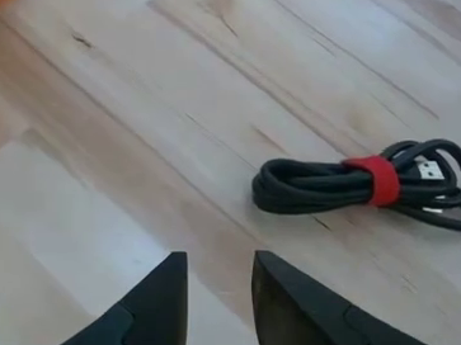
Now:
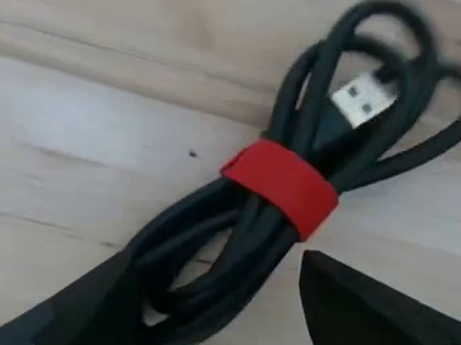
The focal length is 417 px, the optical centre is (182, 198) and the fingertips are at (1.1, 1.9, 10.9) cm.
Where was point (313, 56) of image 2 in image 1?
[409, 145]
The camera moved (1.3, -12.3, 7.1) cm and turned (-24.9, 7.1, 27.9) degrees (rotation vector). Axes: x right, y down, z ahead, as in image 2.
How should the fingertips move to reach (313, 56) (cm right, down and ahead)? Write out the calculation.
Same point in image 1: (409, 145)
Lens distortion: small
Without the rotation = (409, 145) rotated by (24.9, -7.1, -27.9) degrees = (283, -161)
Parallax in y = -161 − 56 = -217 px
Pixels from centre = -161 − 198 = -359 px
Depth = (focal length × move down − pixels from centre × move ahead) / parallax = (417 × (-12.3) − (-359) × 7.1) / (-217) = (-5129.1 − (-2548.9)) / (-217) = -2580.2 / (-217) = 11.9 cm
Right of the camera = (x − centre x) × depth / focal length = (313 − 182) × 11.9 / 417 = 3.7 cm
Down from the camera = (y − centre y) × depth / focal length = (56 − 198) × 11.9 / 417 = -4.1 cm
Offset = (right, down, depth) − fingertips = (3.7, -4.1, 11.9) − (1.1, 1.9, 10.9) = (2.6, -6.0, 1.0) cm
If I closed now, would that point be between the fingertips? no
